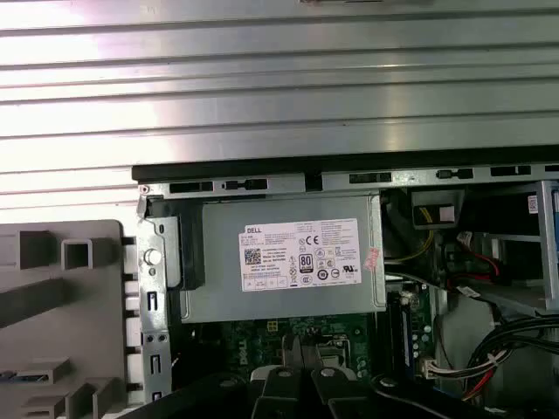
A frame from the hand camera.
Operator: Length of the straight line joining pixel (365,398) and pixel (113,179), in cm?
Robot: 35.9
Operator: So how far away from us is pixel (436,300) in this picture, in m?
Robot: 0.374
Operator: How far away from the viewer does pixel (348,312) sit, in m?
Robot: 0.224
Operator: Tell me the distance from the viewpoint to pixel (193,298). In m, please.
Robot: 0.221
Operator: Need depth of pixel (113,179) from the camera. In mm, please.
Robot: 379
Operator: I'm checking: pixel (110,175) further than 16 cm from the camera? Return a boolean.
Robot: True
